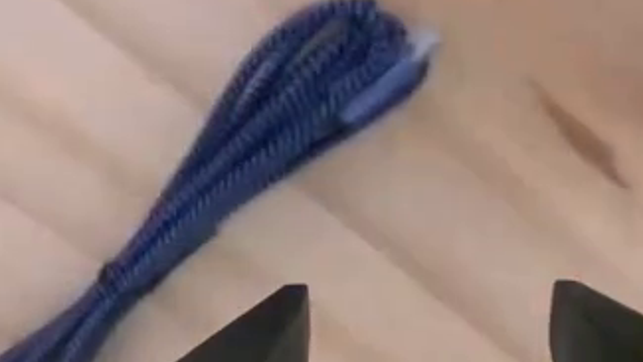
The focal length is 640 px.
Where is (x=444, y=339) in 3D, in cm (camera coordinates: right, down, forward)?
(3.3, 4.2, 16.7)

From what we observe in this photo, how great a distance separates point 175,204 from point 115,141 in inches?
1.17

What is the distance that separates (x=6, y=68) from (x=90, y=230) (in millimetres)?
45

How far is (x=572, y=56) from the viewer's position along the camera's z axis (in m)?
0.140

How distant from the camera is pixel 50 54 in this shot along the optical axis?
0.531 ft

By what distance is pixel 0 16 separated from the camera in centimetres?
16.1

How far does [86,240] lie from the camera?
0.176 meters

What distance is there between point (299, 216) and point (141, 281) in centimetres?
4.2

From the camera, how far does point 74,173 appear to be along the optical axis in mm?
170

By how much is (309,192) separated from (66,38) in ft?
0.226

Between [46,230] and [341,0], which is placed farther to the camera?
[46,230]

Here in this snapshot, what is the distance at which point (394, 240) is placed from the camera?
16.1 cm

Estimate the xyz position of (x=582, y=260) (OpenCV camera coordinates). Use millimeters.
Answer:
(65, 20, 154)

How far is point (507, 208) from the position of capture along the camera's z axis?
0.153 metres

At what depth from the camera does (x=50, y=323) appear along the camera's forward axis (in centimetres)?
18.0

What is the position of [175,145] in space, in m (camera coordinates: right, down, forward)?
(-0.036, -0.009, 0.163)

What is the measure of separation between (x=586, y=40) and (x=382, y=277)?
7.5 cm

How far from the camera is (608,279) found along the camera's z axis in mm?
154

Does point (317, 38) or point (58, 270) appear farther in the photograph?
point (58, 270)

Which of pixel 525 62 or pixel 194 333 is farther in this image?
pixel 194 333

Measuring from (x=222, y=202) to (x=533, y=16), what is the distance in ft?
0.267
